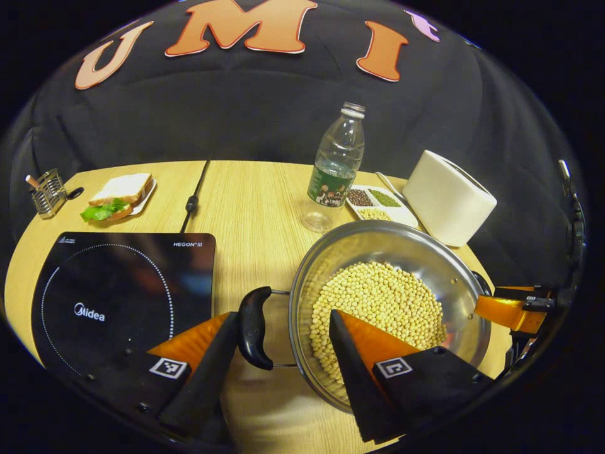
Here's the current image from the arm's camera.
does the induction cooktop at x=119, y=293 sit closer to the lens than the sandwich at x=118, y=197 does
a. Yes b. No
a.

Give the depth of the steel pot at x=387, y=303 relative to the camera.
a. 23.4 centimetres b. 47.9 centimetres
a.

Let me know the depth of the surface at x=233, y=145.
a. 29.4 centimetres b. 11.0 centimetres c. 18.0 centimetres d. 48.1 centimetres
d.

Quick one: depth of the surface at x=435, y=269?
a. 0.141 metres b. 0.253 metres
b.

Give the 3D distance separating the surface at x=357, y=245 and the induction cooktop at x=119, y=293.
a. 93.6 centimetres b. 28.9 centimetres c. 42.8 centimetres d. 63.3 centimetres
b.

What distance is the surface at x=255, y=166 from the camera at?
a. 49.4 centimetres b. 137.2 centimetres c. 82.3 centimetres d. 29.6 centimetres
a.

